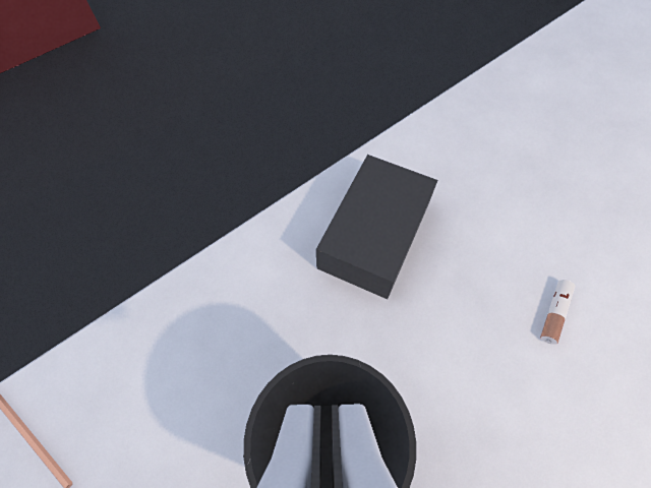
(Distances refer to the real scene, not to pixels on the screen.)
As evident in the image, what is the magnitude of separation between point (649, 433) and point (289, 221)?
0.262m

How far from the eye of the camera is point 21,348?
37.25 inches

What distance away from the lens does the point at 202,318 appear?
287 mm

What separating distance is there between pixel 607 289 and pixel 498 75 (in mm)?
210

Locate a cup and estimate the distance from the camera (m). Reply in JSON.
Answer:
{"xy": [326, 391], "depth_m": 0.236}

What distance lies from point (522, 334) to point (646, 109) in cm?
24.6

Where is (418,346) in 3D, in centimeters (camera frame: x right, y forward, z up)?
(6.0, 27.8, -6.6)

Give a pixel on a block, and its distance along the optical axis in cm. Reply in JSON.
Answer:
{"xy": [375, 226], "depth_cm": 28.3}

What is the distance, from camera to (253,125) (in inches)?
48.71

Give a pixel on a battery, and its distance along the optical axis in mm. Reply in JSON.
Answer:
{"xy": [557, 312], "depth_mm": 277}

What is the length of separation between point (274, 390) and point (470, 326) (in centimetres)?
14.8

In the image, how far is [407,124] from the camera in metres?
0.364

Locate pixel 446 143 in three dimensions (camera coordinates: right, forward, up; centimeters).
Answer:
(9.9, 35.4, 8.2)

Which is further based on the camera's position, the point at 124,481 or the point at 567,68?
the point at 567,68

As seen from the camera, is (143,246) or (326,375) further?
(143,246)

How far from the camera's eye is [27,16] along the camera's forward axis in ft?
4.188

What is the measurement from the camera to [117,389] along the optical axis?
10.48 inches

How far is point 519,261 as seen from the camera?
1.000 ft

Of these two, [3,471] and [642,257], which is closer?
[3,471]

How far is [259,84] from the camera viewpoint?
1.311m
